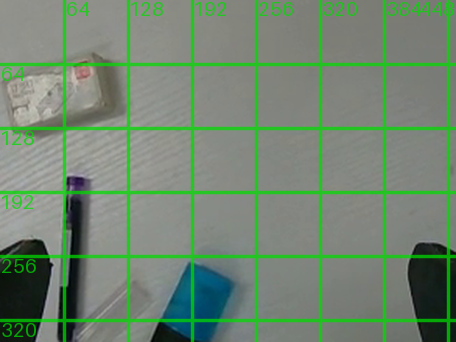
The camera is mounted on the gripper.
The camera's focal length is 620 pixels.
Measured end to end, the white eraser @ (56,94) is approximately 5.5 cm.
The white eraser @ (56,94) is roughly 3.1 cm across.
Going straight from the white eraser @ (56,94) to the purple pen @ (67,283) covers 9.9 cm.
